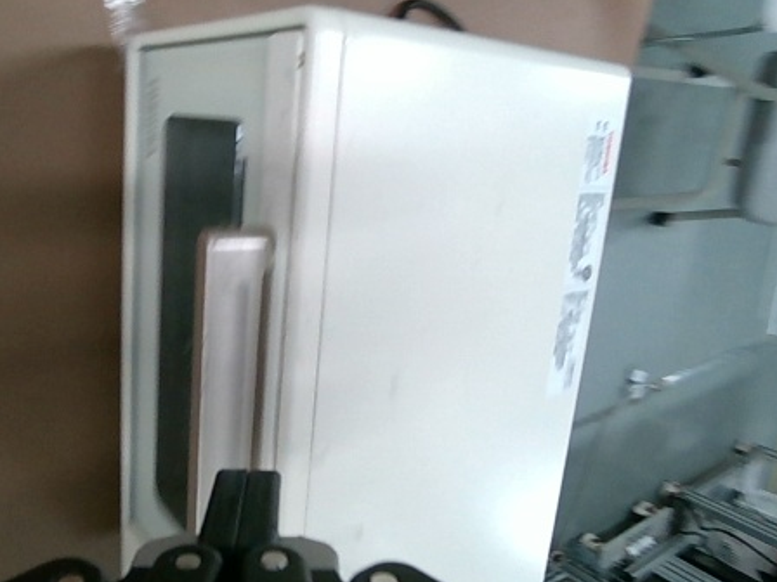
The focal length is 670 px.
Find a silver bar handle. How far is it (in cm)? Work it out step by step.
Location: (229, 371)
Opposite edges: (192, 379), (255, 382)
Span in the image = sqrt((255 - 192)**2 + (382 - 379)**2) = 63 px
Physical span ~ 2.4 cm
Distance = focal length * physical span / span in the image = 670 * 2.4 / 63 = 25.5 cm
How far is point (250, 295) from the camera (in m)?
0.257
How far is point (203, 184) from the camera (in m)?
0.306
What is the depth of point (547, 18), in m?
0.614
